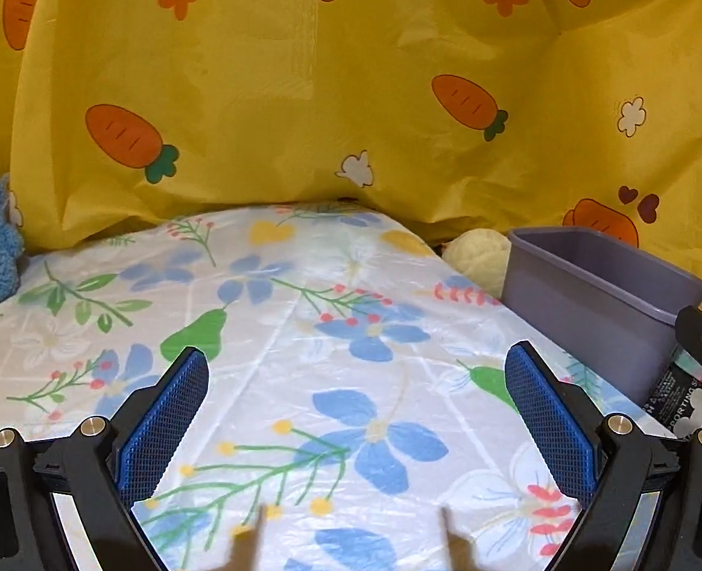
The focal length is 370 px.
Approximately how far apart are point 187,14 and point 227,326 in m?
0.407

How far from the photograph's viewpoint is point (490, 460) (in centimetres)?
22.1

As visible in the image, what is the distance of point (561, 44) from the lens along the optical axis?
485 millimetres

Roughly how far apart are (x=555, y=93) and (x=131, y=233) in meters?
0.754

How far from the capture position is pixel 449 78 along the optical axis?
1.721 feet

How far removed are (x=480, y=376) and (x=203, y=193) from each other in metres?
0.446

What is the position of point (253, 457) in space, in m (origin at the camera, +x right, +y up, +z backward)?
(-0.064, -0.115, -0.220)

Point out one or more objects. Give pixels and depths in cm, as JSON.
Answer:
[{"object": "yellow curtain", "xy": [362, 44], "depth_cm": 43.9}, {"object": "grey bin", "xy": [597, 298], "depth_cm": 27.7}, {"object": "white floral cloth", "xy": [301, 323], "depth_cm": 34.9}]

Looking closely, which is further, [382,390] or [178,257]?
[178,257]

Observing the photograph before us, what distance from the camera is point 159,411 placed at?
8.0 cm

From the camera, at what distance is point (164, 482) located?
18.9cm

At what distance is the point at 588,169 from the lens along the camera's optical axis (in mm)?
516

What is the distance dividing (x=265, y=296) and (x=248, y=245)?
0.356ft

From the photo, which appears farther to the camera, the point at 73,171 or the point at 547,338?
the point at 73,171

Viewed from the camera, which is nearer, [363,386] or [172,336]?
[363,386]

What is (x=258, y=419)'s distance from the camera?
24.8 cm

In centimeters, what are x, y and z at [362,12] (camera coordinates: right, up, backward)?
(1.5, 38.9, -42.3)

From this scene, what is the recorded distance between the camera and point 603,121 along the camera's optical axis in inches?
18.31
